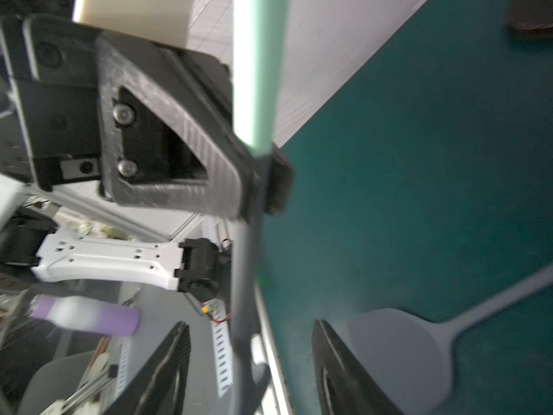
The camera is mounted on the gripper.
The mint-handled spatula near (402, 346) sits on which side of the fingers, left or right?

Right

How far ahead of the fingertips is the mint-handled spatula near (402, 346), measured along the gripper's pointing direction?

0.111 metres

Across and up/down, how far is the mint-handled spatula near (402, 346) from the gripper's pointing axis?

Right by 0.179 metres / down by 0.173 metres

